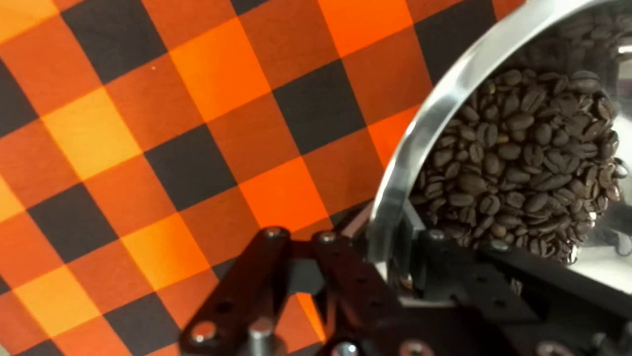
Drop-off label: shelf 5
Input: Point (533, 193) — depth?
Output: 197 mm.
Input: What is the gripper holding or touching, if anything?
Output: Bowl
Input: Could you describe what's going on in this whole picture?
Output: A shiny metal bowl with dark roasted coffee beans in it sits on an orange and black checked cloth. A dark mechanical gripper with visible screws reaches in from the bottom edge, right at the bowl's rim.
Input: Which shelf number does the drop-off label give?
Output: Shelf 5
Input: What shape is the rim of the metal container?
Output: Round
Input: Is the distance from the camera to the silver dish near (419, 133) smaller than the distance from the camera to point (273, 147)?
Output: Yes.
